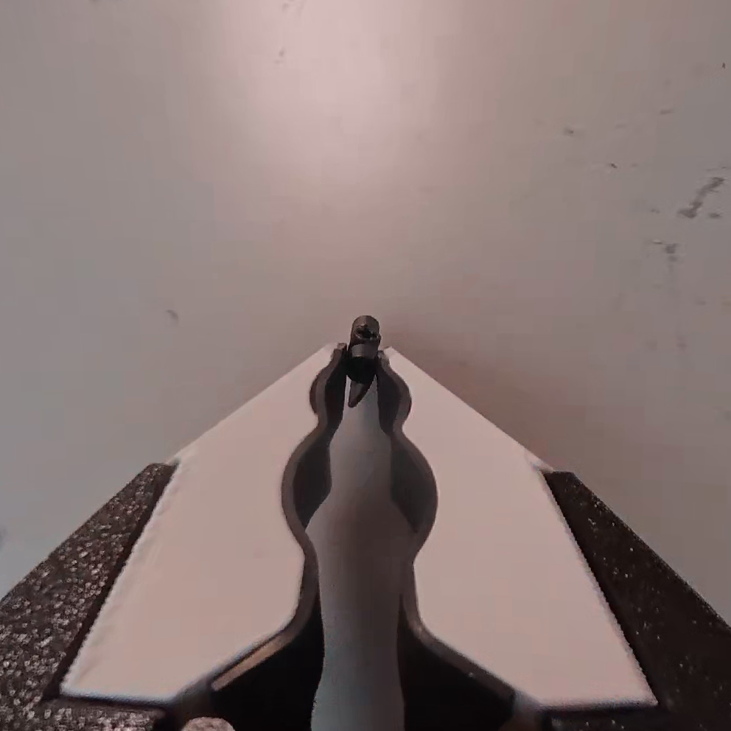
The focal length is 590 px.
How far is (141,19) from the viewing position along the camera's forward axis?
0.229 meters

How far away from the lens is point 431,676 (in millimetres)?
68

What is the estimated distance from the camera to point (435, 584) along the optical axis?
74 millimetres

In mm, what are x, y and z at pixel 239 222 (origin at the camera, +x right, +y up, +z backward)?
(-40, 44, -192)

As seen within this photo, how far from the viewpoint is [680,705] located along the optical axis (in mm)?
60

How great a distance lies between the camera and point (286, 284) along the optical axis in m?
0.182

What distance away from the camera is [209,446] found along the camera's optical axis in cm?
10.1

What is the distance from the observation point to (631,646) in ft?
0.218

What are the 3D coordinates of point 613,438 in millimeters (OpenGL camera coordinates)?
(64, -20, -153)

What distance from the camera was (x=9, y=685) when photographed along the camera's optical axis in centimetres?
6.1

